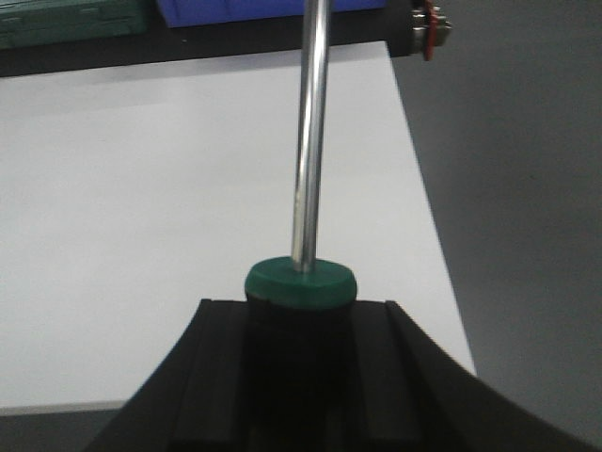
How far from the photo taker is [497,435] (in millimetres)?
65

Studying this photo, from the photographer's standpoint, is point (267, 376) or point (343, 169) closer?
point (267, 376)

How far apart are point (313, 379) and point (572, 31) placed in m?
2.59

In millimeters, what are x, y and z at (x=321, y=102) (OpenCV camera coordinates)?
(5, -26, 112)

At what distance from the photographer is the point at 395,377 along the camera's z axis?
3.38 inches

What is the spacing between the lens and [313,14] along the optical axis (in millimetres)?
108

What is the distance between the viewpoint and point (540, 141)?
5.645 feet

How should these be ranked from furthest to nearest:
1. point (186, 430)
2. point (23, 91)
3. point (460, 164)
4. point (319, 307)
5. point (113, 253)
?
1. point (460, 164)
2. point (23, 91)
3. point (113, 253)
4. point (319, 307)
5. point (186, 430)

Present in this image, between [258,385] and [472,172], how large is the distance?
1.66m

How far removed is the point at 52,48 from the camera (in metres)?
0.96

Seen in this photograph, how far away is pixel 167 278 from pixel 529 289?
3.673 ft

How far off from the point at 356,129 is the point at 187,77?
1.214 feet

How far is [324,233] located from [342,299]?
1.648 ft

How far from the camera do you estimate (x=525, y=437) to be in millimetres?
65

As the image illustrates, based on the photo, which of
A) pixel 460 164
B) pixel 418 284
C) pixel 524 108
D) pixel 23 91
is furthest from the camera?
pixel 524 108

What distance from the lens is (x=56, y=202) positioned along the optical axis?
2.264ft

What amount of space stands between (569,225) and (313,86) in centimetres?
160.0

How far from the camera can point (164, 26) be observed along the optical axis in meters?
0.96

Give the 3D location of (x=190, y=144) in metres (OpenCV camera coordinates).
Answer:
(-0.179, -0.110, 0.760)

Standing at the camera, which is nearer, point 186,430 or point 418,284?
point 186,430

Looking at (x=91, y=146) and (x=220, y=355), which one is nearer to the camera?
(x=220, y=355)

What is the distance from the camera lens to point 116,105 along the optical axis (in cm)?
85.9

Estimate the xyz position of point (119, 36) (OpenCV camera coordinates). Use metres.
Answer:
(-0.366, -0.357, 0.952)
